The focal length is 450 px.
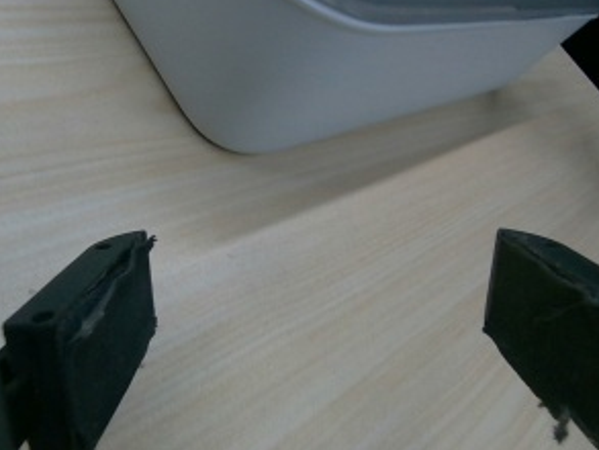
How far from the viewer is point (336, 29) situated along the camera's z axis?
5.23 inches

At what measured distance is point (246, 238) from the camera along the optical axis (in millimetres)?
173

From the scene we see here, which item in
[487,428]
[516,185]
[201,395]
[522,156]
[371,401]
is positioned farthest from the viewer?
[522,156]

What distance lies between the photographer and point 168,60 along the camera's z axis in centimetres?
17.8

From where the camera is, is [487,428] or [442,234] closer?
[487,428]

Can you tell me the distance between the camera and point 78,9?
0.19m

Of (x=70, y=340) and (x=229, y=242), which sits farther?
(x=229, y=242)

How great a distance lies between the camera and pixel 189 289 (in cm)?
15.1

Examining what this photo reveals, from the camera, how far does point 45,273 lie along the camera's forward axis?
131 millimetres

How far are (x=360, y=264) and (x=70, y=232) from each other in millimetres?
116

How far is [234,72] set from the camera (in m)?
0.15

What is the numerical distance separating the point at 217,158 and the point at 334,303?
3.02 inches

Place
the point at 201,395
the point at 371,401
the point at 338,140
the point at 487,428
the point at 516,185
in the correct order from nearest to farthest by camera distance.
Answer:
the point at 201,395
the point at 371,401
the point at 487,428
the point at 338,140
the point at 516,185

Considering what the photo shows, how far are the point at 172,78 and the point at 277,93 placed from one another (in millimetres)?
53

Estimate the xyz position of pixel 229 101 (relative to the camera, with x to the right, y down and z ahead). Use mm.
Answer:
(-26, -46, 164)

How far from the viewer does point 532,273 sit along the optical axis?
0.08 metres

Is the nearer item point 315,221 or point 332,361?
point 332,361

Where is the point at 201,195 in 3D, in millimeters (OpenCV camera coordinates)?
(-38, -12, 172)

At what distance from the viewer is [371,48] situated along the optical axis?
0.15m

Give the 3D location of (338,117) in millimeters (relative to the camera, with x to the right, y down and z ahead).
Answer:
(17, -48, 199)

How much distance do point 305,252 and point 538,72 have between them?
1.247 feet

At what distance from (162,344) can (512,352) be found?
99 millimetres

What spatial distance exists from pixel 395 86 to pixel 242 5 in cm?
9.1
